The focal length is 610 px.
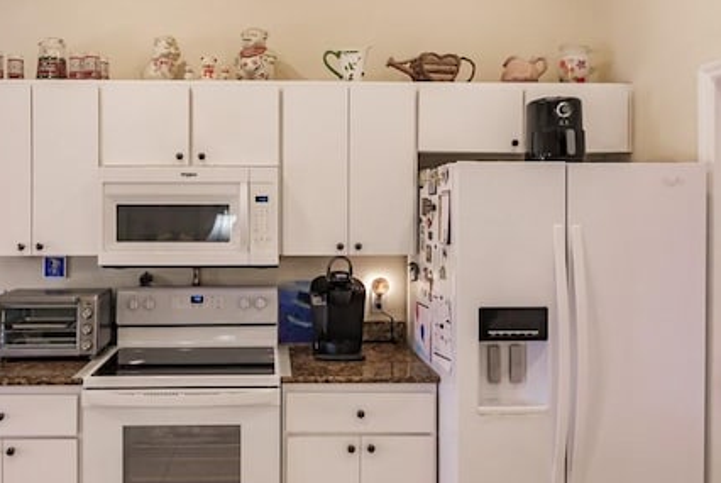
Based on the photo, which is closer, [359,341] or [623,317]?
[623,317]

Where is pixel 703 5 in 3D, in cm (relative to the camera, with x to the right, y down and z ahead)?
(124, -86, 233)

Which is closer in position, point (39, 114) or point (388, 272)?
point (39, 114)

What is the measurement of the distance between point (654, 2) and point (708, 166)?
812 millimetres

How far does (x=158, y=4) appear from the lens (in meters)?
2.89

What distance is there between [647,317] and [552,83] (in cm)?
112

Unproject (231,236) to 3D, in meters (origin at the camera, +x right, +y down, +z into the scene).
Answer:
(-0.55, -0.02, 2.55)

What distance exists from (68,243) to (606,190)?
7.07 ft

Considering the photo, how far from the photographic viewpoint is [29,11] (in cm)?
282

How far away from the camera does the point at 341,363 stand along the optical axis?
8.61 feet

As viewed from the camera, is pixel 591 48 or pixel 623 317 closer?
pixel 623 317

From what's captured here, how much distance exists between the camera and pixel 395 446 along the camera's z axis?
2.43 m

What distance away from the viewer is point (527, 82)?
2.86 meters

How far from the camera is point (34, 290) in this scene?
8.82 feet

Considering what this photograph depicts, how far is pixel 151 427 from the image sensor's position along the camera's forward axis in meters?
2.30

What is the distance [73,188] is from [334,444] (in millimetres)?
1522

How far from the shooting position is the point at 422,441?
8.02 feet

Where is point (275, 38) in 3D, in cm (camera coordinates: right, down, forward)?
(-42, -100, 296)

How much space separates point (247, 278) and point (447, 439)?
1211 mm

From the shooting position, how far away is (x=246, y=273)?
299cm

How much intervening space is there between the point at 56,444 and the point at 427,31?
8.11 ft
